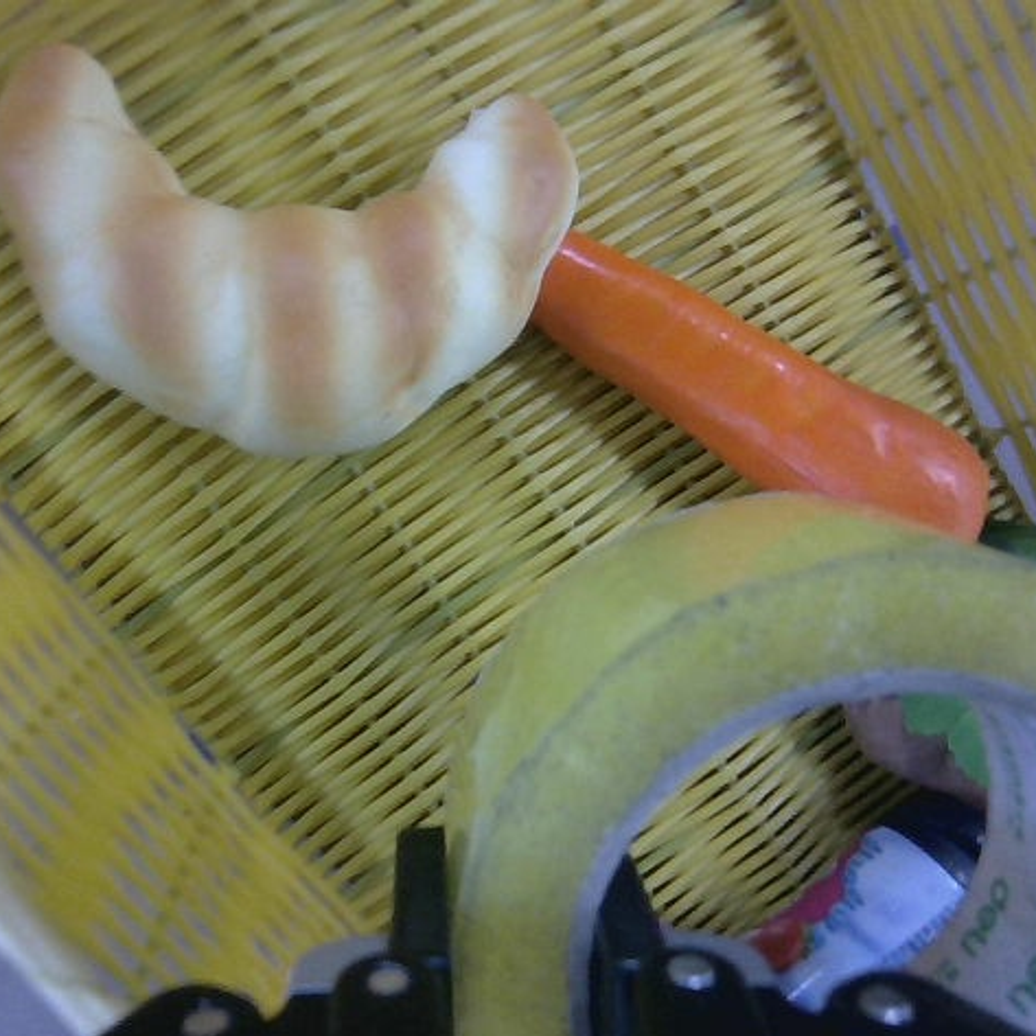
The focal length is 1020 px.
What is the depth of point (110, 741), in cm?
22.4
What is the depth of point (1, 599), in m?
0.217
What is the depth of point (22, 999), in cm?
25.3
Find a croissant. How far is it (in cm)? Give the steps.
Position in the image: (257, 263)
Opposite edges: (11, 233), (540, 292)
Size in pixels = sqrt((540 - 11)**2 + (292 - 233)**2) = 532 px
True size ~ 10.5 cm
Depth = focal length * true size / size in pixels = 1020 * 10.5 / 532 = 20.1 cm
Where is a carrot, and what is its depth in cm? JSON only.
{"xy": [758, 393], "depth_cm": 23.1}
